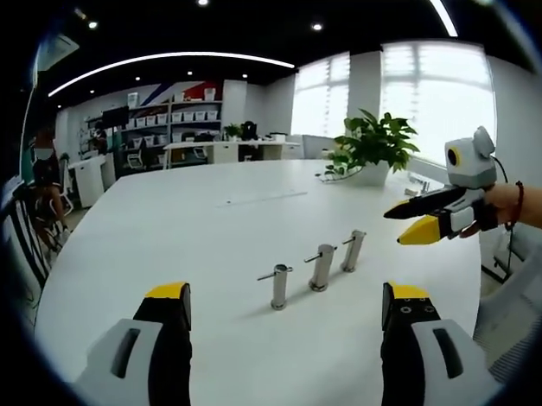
[INFO] the surface at <325, 143> to the surface at <279, 359> depth separation: 5.3 ft
[INFO] distance from camera to the surface at <234, 56>: 10.1 ft
[INFO] camera range to the surface at <167, 171>: 2.7 ft
[INFO] the surface at <357, 149> camera depth: 2.4 ft
[INFO] camera-to-surface at <245, 156> distance: 13.3 ft
